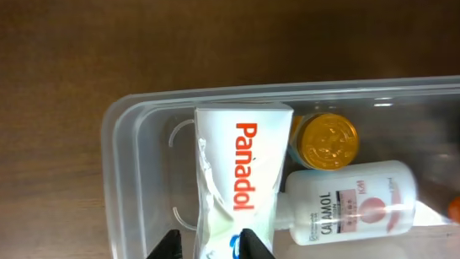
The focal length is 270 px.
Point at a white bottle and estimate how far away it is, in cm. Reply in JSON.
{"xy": [356, 204], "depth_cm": 21.5}
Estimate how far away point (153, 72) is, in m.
0.241
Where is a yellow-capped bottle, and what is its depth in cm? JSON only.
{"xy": [326, 139], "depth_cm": 19.1}
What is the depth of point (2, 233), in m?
0.258
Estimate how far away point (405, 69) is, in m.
0.238
